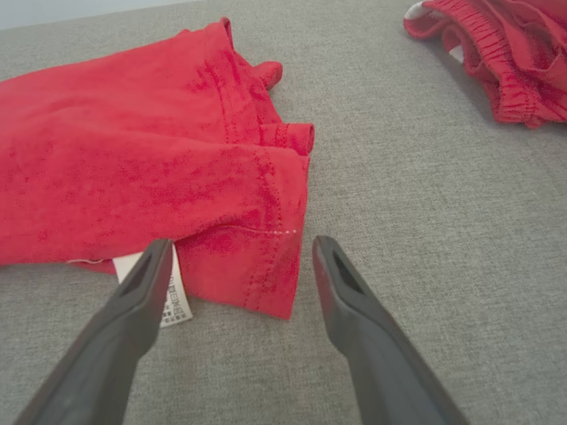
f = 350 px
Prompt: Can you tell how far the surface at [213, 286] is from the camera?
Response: About 0.142 m

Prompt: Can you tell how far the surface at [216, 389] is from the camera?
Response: About 0.124 m

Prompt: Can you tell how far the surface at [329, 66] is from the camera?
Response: About 0.249 m

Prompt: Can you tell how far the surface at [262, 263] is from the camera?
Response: About 0.141 m

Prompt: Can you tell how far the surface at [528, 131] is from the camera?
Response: About 0.211 m

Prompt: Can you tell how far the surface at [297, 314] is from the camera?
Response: About 0.142 m

